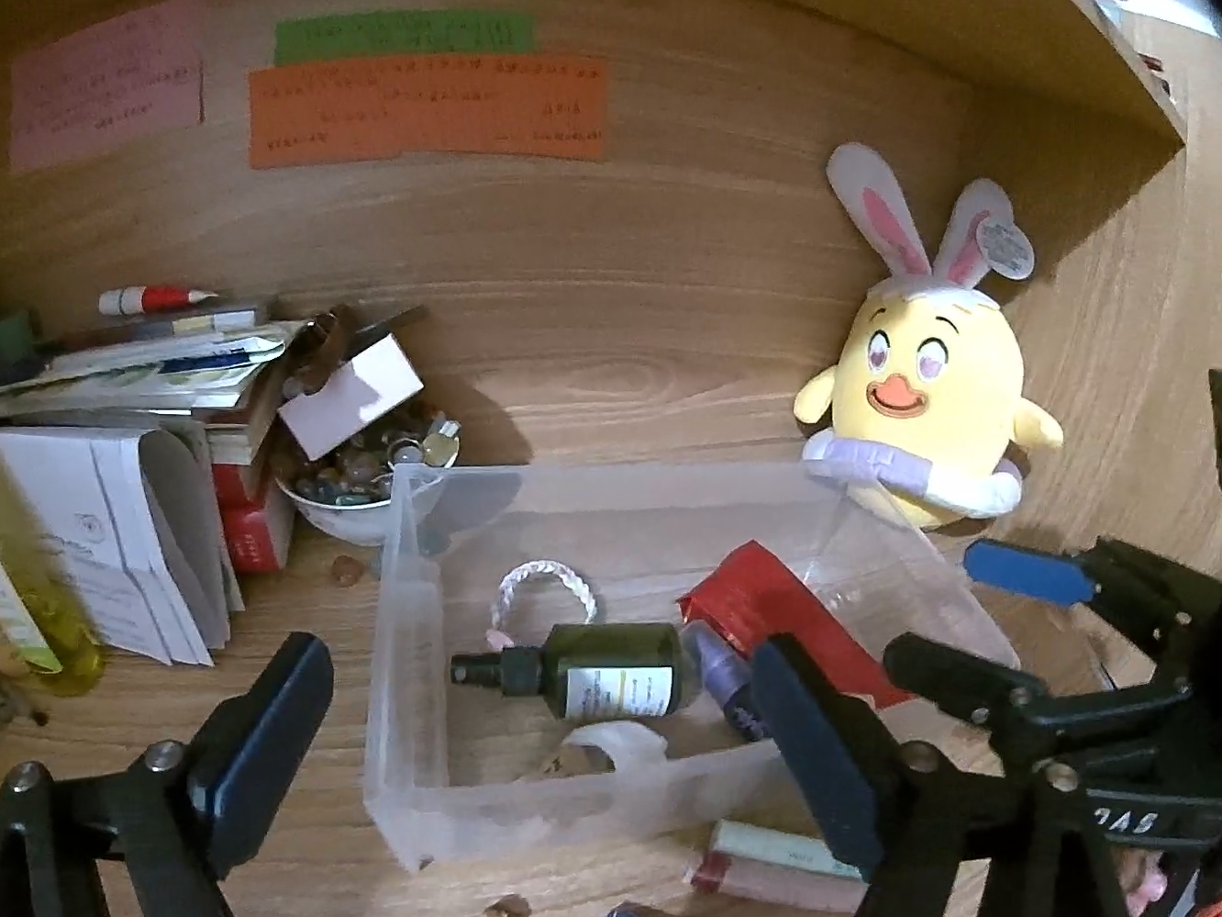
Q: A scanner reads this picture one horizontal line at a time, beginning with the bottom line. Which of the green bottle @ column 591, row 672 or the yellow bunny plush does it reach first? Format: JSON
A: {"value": "the green bottle"}
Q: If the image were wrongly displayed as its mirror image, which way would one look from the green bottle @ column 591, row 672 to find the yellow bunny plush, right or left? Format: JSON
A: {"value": "left"}
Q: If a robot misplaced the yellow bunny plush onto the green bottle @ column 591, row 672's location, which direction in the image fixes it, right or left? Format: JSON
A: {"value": "right"}
